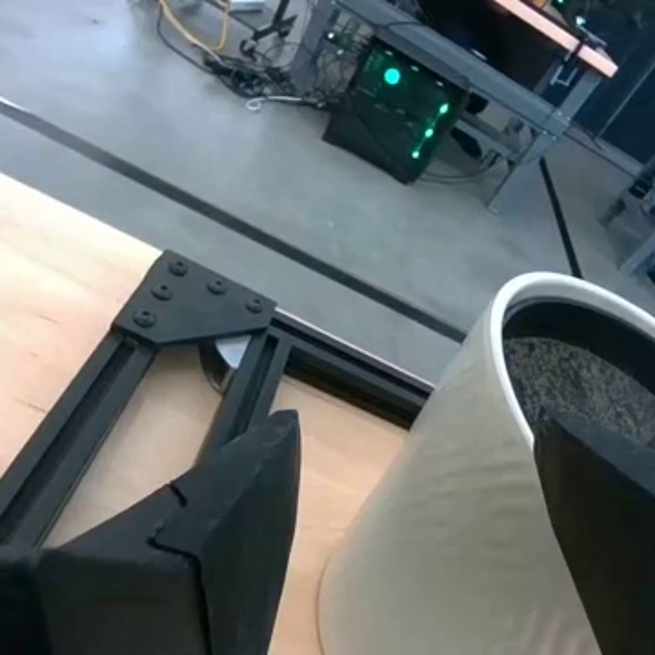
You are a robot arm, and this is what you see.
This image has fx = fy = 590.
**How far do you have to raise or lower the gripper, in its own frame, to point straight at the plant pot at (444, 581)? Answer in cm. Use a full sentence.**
The TCP, moving up or down in the gripper frame to center on the plant pot at (444, 581), needs to go 5.6 cm down.

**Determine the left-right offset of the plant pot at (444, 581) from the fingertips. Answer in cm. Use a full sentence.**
The off-center distance of the plant pot at (444, 581) from the gripper centerline is 1.1 cm right.

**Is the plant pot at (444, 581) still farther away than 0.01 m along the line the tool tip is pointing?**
yes

